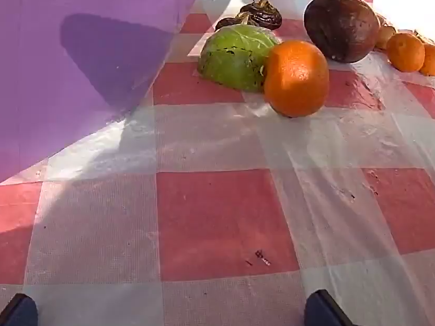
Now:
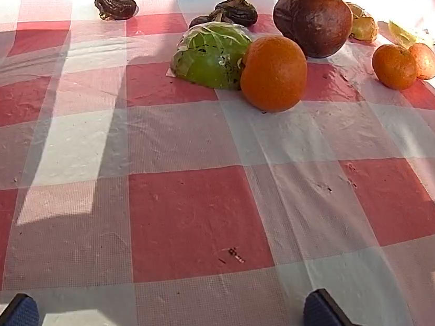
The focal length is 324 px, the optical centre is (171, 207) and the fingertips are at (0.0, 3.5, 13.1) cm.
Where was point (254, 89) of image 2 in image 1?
[277, 94]
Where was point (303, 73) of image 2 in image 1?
[325, 80]
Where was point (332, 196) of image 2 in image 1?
[355, 203]
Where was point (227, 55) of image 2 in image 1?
[254, 57]
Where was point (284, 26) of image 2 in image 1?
[310, 32]
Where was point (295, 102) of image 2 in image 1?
[317, 108]
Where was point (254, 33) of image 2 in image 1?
[279, 37]
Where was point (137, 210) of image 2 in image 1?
[165, 209]
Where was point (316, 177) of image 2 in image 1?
[340, 184]
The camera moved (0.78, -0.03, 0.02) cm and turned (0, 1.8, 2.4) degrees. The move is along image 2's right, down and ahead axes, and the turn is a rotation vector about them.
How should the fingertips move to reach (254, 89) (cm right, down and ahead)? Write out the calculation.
Same point in image 1: (277, 94)
Lens distortion: too large to triangulate
Estimated depth ≈ 16.8 cm
Right of the camera ≈ 4.6 cm
Down from the camera ≈ -6.6 cm
From the fingertips = (right, down, depth) − fingertips = (4.6, -6.6, 16.8) − (0.0, 3.5, 13.1) = (4.6, -10.1, 3.7) cm
Between the fingers? no
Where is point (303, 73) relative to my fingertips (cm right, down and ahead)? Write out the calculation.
Same point in image 1: (325, 80)
Lens distortion: too large to triangulate
Estimated depth ≈ 16.1 cm
Right of the camera ≈ 7.4 cm
Down from the camera ≈ -7.6 cm
From the fingertips = (right, down, depth) − fingertips = (7.4, -7.6, 16.1) − (0.0, 3.5, 13.1) = (7.4, -11.1, 3.0) cm
Between the fingers? no
